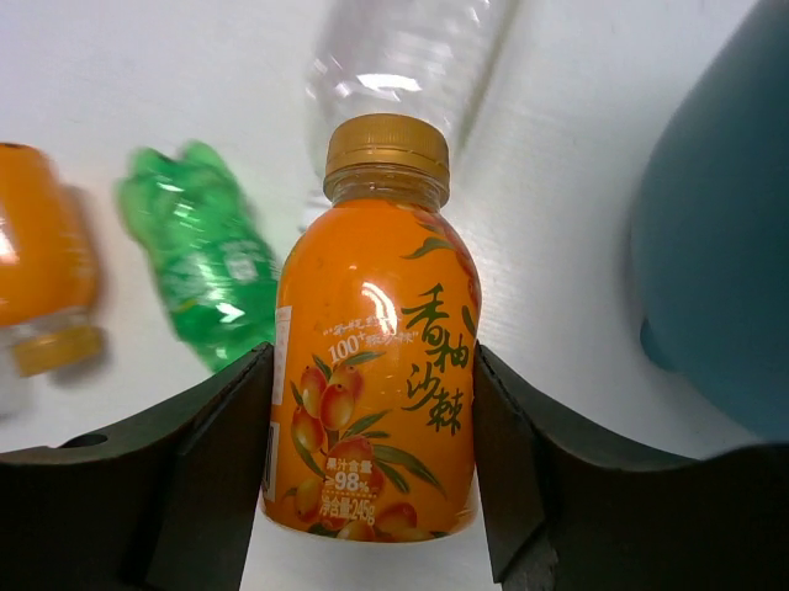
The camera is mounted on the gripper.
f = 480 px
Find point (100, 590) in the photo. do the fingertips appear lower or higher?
Higher.

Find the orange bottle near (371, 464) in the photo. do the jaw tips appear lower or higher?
Higher.

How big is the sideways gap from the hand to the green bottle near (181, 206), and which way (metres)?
0.099 meters to the left.

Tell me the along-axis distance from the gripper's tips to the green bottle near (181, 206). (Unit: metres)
0.103 meters.

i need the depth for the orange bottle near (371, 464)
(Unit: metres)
0.105 meters.

